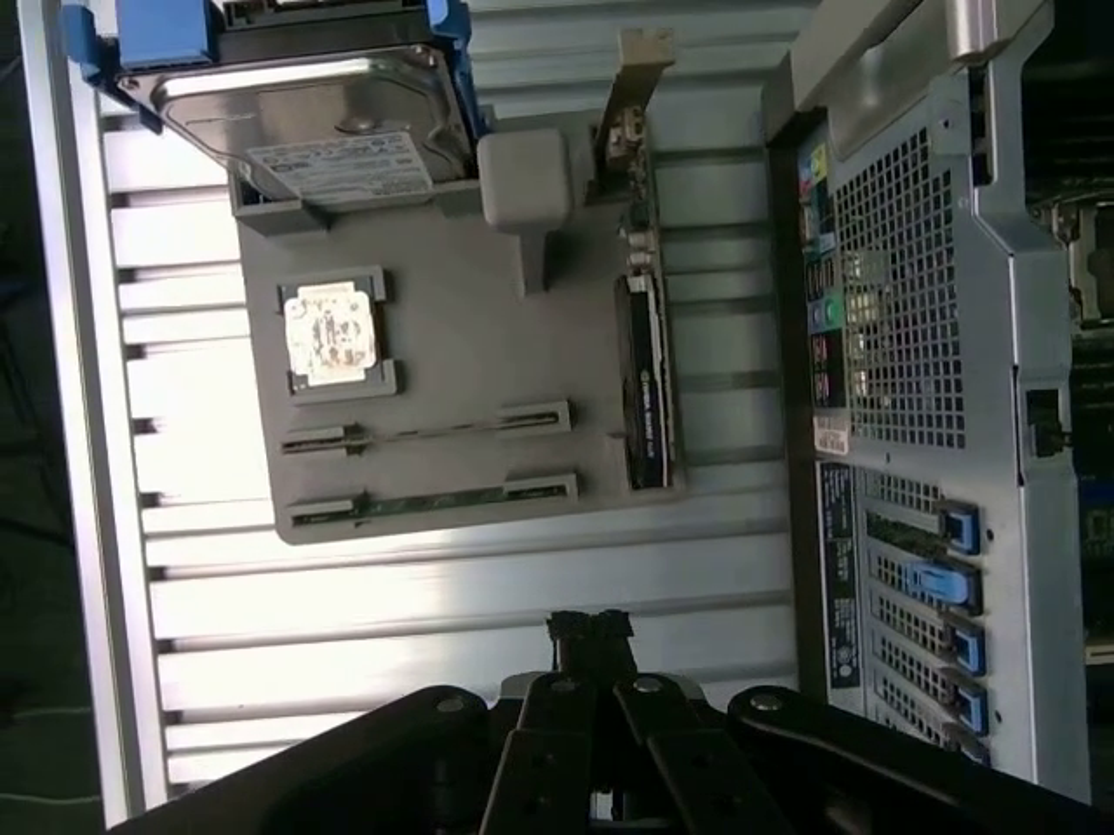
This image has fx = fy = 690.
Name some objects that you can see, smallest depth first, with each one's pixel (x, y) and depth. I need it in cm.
- hard disk drive: [352, 129]; 24.8 cm
- CPU processor: [333, 322]; 33.9 cm

